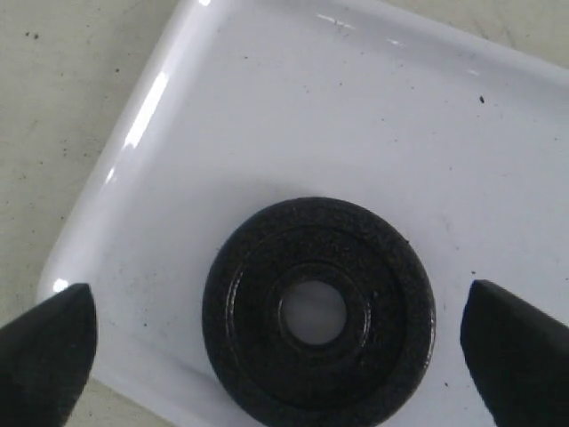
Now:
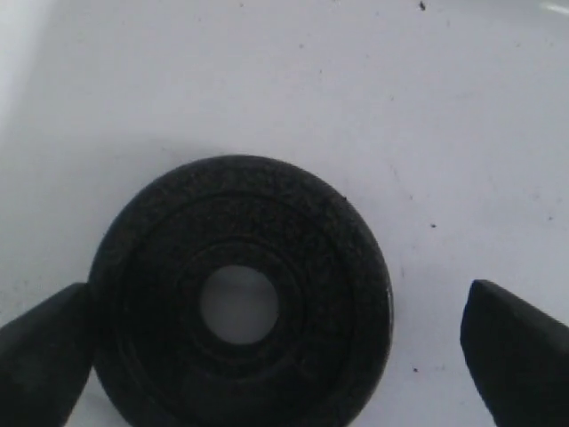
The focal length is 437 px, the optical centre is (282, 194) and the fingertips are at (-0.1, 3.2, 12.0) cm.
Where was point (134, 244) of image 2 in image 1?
[245, 255]
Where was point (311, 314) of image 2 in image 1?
[372, 326]
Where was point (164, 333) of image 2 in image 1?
[259, 321]
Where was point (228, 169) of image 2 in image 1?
[321, 208]
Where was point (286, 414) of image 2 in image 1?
[345, 399]
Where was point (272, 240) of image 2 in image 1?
[347, 266]
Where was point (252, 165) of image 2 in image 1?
[339, 207]
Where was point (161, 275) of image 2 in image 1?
[261, 281]
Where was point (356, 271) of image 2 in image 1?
[410, 298]
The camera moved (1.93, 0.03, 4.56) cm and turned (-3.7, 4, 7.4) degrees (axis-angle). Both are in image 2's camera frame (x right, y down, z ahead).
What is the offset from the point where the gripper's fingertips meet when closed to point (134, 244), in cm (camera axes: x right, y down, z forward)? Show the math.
In image 1: (245, 255)
Lens distortion: small
Without the rotation = (245, 255) rotated by (3.7, -4, -7.4) degrees = (221, 233)
Parallax in x = 221 - 134 = 87 px
Pixels from centre = 221 - 282 = -61 px
Depth = (focal length * move right - pixels from centre * move ahead) / parallax = (437 * 1.93 - (-61) * 4.56) / 87 = (843.41 - (-278.16)) / 87 = 1121.57 / 87 = 12.9 cm
Right of the camera = (x - centre x) * depth / focal length = (134 - 282) * 12.9 / 437 = -4.4 cm
Down from the camera = (y - centre y) * depth / focal length = (244 - 194) * 12.9 / 437 = 1.5 cm
From the fingertips = (right, down, depth) - fingertips = (-4.4, 1.5, 12.9) - (-0.1, 3.2, 12.0) = (-4.3, -1.7, 0.9) cm
Between the fingers? maybe
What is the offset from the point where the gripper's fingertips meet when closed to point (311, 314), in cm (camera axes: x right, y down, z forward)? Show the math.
In image 1: (372, 326)
Lens distortion: small
Without the rotation = (372, 326) rotated by (3.7, -4, -7.4) degrees = (353, 284)
Parallax in x = 353 - 311 = 42 px
Pixels from centre = 353 - 282 = 71 px
Depth = (focal length * move right - pixels from centre * move ahead) / parallax = (437 * 1.93 - 71 * 4.56) / 42 = (843.41 - 323.76) / 42 = 519.65 / 42 = 12.4 cm
Right of the camera = (x - centre x) * depth / focal length = (311 - 282) * 12.4 / 437 = 0.8 cm
Down from the camera = (y - centre y) * depth / focal length = (314 - 194) * 12.4 / 437 = 3.4 cm
From the fingertips = (right, down, depth) - fingertips = (0.8, 3.4, 12.4) - (-0.1, 3.2, 12.0) = (0.9, 0.2, 0.4) cm
Between the fingers? yes
